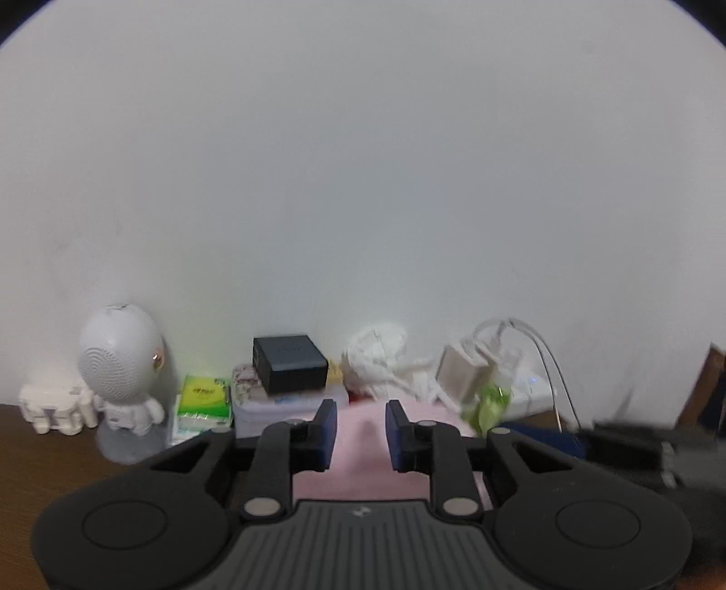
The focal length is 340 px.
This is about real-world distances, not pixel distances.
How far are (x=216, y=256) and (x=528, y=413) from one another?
1.410 feet

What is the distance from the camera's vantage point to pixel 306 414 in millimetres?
270

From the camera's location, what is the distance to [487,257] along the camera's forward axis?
1.190 feet

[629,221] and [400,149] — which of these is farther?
[629,221]

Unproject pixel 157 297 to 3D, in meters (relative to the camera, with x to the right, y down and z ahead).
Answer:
(-0.184, -0.027, 0.262)

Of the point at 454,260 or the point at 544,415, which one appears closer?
the point at 454,260

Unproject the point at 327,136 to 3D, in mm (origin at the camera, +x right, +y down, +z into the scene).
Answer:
(-30, -163, 255)

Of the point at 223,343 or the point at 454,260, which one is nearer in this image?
the point at 223,343

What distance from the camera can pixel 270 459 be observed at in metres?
0.080

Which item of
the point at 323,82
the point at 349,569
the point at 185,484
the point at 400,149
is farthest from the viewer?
the point at 400,149

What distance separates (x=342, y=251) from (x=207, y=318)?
0.139 meters

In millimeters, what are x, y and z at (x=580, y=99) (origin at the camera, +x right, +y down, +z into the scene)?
(293, -309, 307)

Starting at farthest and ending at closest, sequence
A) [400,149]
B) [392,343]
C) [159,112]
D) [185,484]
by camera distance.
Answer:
[392,343] → [400,149] → [159,112] → [185,484]

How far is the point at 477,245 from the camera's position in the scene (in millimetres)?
352

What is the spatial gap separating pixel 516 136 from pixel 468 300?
20.3 centimetres

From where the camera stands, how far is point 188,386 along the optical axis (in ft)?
0.937

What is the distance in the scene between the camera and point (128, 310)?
22.6cm

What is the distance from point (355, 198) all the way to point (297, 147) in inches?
2.76

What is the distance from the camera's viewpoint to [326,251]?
11.82 inches

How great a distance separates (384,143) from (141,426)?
1.101 feet

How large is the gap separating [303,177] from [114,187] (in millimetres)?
167

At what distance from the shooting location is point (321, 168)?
0.873 feet

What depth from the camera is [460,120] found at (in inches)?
11.10
